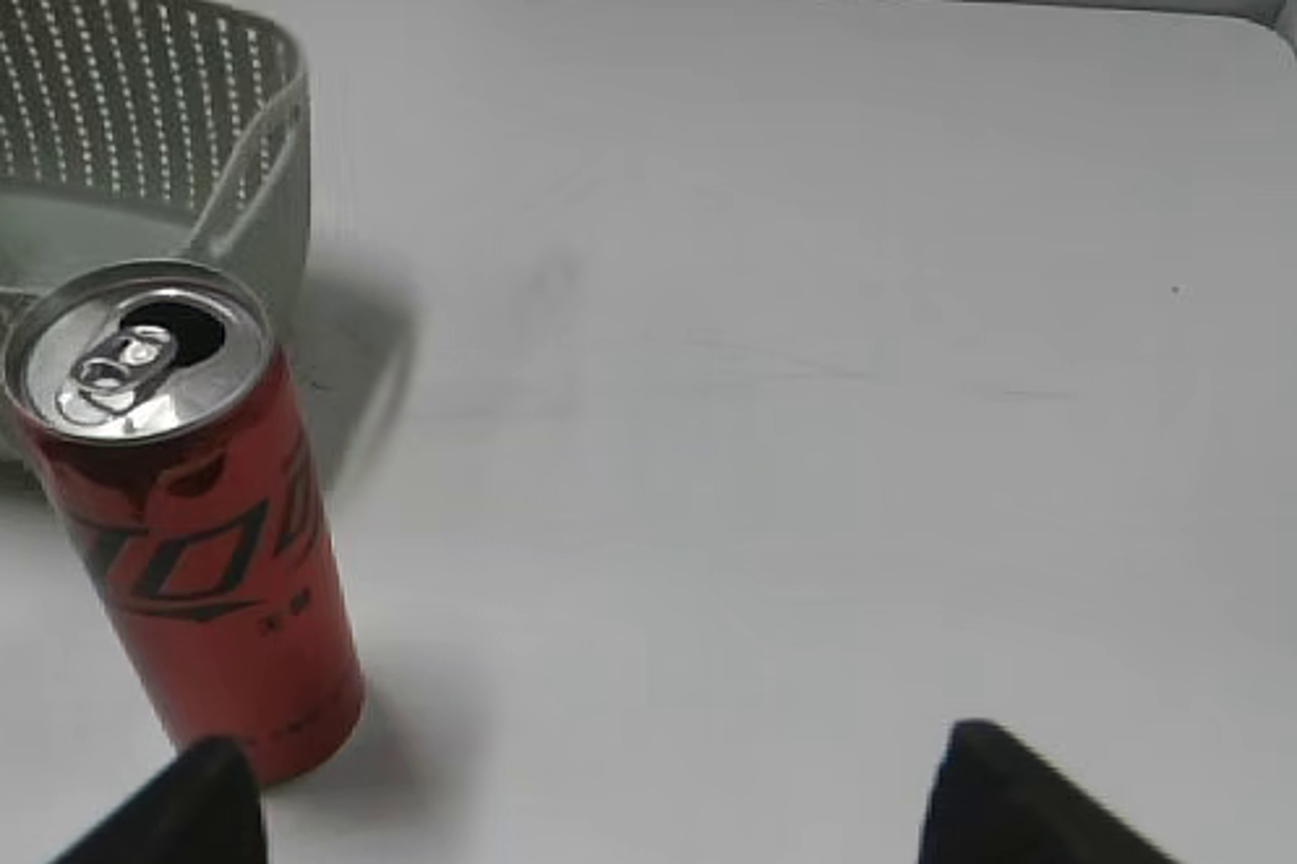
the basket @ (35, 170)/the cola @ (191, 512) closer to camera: the cola
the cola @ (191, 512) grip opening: 0.053 m
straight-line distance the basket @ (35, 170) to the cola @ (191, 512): 0.302 m
